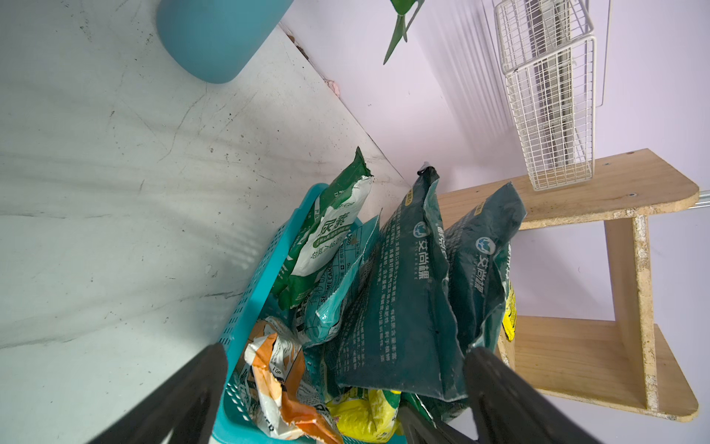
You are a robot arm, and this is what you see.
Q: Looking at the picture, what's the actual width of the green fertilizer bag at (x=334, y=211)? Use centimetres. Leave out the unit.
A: 5.1
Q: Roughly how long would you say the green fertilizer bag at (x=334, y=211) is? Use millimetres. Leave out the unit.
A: 210
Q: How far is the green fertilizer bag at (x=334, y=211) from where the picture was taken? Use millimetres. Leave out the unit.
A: 235
